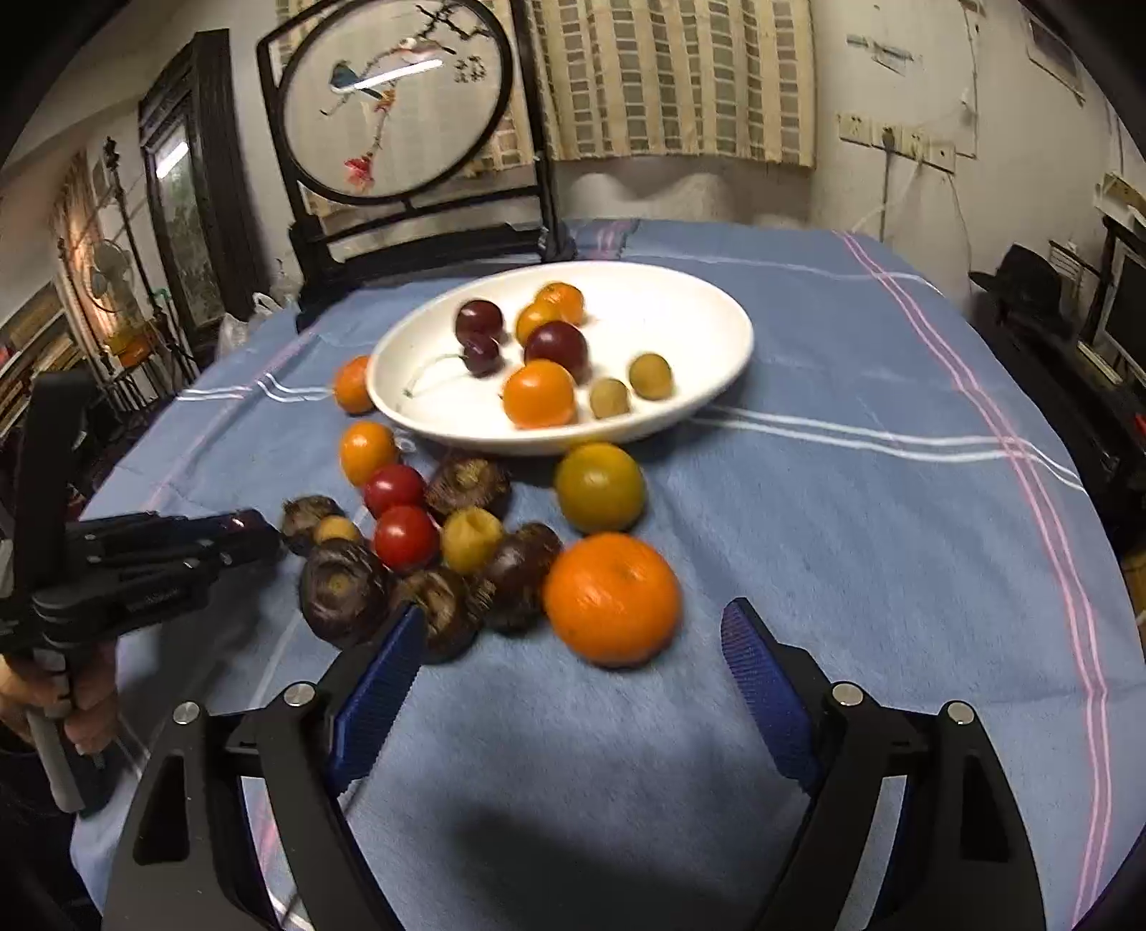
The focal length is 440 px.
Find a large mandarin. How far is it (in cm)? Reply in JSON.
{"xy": [613, 599], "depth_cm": 13.2}
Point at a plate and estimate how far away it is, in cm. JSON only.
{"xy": [710, 316], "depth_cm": 29.2}
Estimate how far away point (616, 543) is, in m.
0.14
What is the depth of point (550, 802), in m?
0.12
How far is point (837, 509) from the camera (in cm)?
18.4
